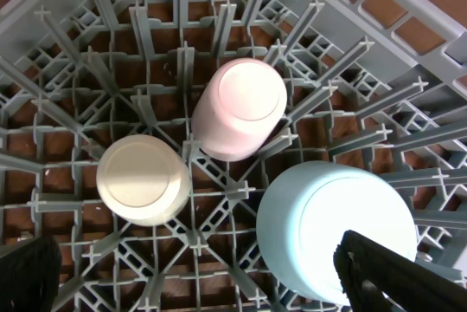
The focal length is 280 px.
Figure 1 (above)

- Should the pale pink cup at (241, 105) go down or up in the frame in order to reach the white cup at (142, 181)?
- Down.
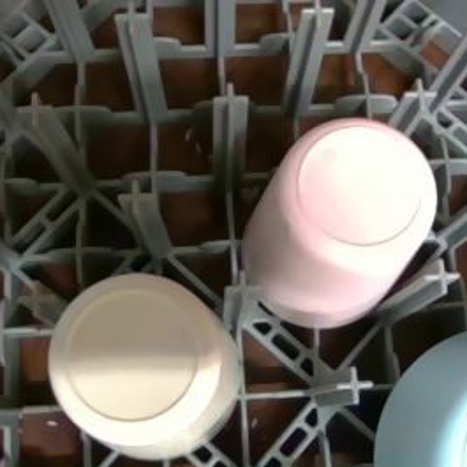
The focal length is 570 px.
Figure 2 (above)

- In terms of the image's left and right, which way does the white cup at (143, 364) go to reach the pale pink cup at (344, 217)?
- Right.
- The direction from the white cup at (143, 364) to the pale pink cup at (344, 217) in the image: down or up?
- Up.
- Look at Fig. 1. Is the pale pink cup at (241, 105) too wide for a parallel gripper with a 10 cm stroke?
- No.
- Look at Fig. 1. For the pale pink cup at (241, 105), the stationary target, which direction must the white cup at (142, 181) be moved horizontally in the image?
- Right.
